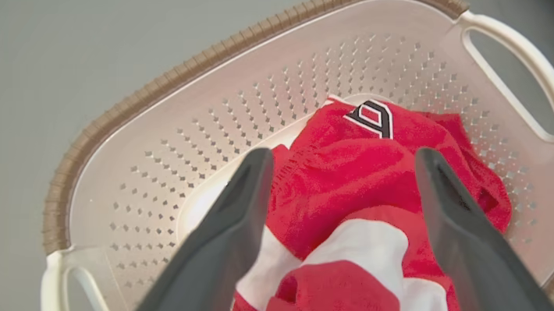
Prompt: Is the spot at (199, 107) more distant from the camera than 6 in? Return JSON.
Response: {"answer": true}

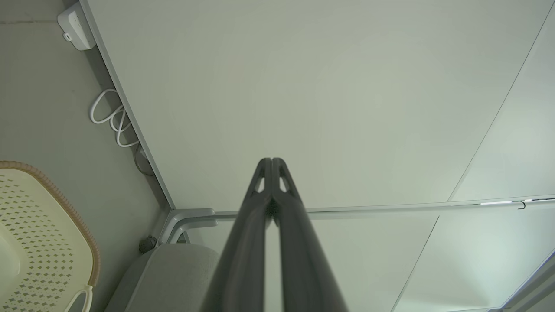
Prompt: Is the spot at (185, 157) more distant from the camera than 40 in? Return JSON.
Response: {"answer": false}

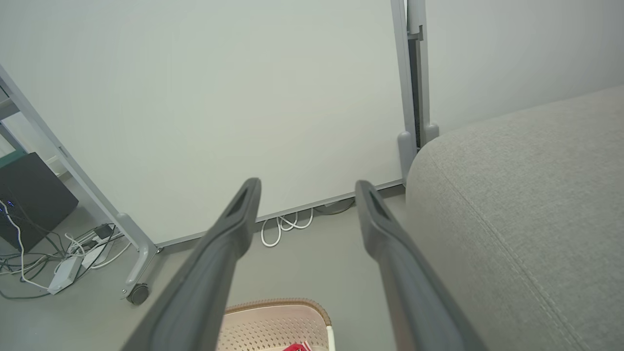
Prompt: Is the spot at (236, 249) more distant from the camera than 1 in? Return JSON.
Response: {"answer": true}

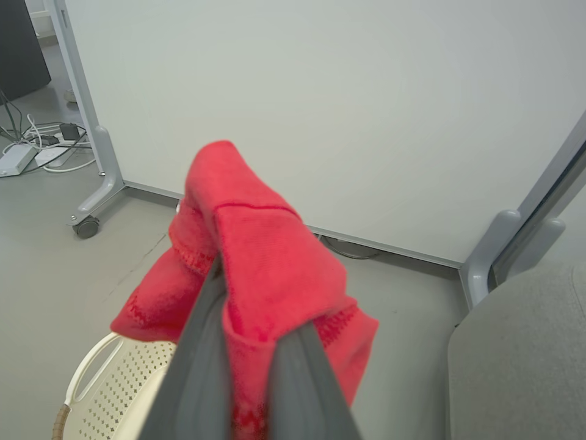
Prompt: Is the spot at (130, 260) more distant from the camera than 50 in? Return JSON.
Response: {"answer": false}

